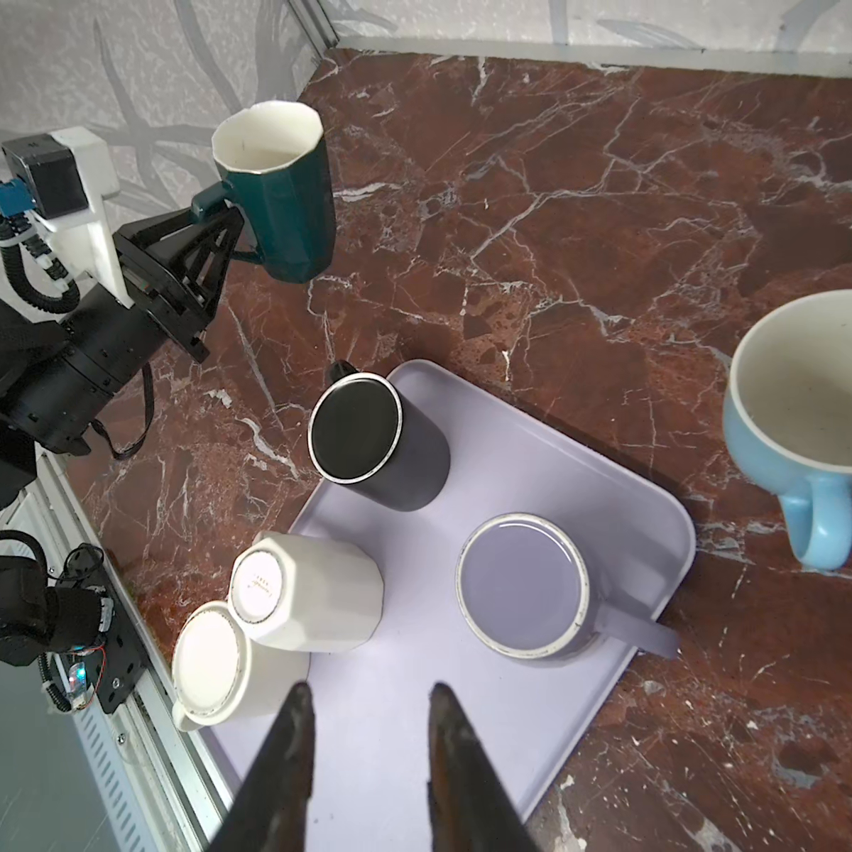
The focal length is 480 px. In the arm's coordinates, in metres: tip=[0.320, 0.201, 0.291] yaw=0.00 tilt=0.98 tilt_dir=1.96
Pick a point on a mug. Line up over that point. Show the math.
Mug: pixel (289, 235)
Spot straight below the gripper: (572, 669)
Offset right in the image: about -0.146 m
Offset up in the image: about 0.289 m
Image right, in the arm's axes = (cos(yaw), sin(yaw)) = (cos(0.00), sin(0.00)) = (1.000, 0.000)
Image up, in the arm's axes = (-sin(yaw), cos(yaw)) = (0.000, 1.000)
Move = offset right * image right + offset up * image up = -0.146 * (1.000, 0.000) + 0.289 * (0.000, 1.000) = (-0.146, 0.289) m
Goal = tip + move = (0.320, 0.201) + (-0.146, 0.289) = (0.174, 0.490) m
Distance to move = sqrt((-0.146)^2 + 0.289^2) = 0.324 m
Lined up already (within 0.02 m)? 0.324 >= 0.02, so no
